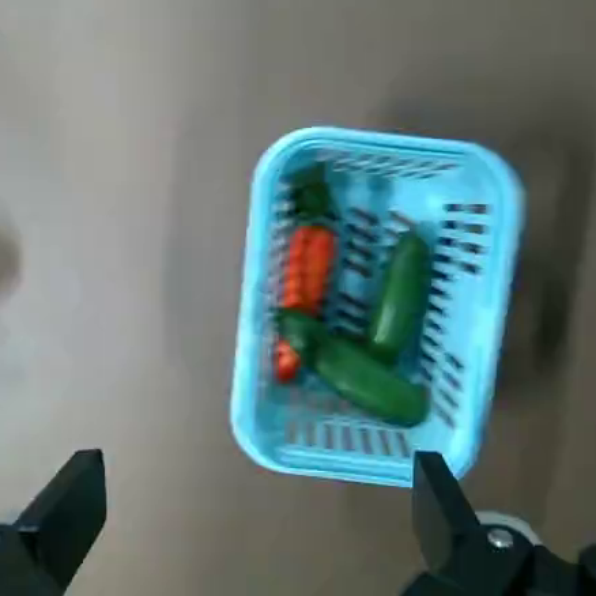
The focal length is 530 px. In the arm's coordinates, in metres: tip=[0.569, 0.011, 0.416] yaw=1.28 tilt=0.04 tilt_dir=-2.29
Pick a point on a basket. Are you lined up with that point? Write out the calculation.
Basket: pixel (391, 181)
Going straight down, the gripper lands at: (297, 289)
Error right in the image ≈ 0.096 m
Error up in the image ≈ 0.107 m
Image right, in the arm's axes = (cos(yaw), sin(yaw)) = (cos(1.28), sin(1.28)) = (0.287, 0.958)
Image up, in the arm's axes = (-sin(yaw), cos(yaw)) = (-0.958, 0.287)
Move = error right × image right + error up × image up = 0.096 × (0.287, 0.958) + 0.107 × (-0.958, 0.287) = (-0.075, 0.123) m
New position = tip + move = (0.569, 0.011) + (-0.075, 0.123) = (0.494, 0.134) m
Length of the move = √((-0.075)² + 0.123²) = 0.144 m
Lined up (within 0.02 m)? 0.144 ≥ 0.02, so no
